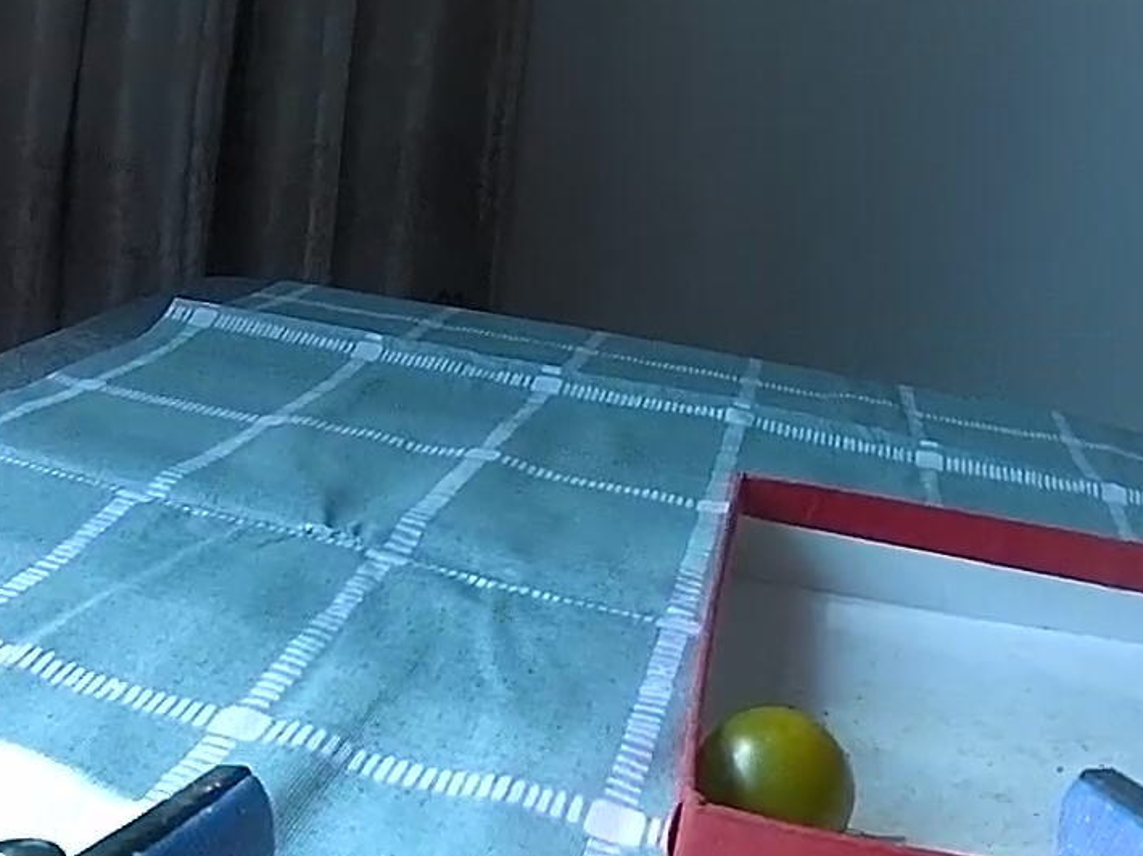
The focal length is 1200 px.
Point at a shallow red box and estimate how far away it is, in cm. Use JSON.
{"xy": [981, 658], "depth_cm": 35.1}
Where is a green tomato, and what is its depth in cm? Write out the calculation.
Position in the image: (765, 760)
Edges: (703, 743), (852, 779)
Size in the image = √((852 − 703)² + (779 − 743)²) = 153 px
Actual size ≈ 3.1 cm
Distance = focal length × actual size / size in the image = 1200 × 3.1 / 153 = 24.3 cm
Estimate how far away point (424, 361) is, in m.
0.560
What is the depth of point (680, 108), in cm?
127.4
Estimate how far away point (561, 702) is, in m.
0.299
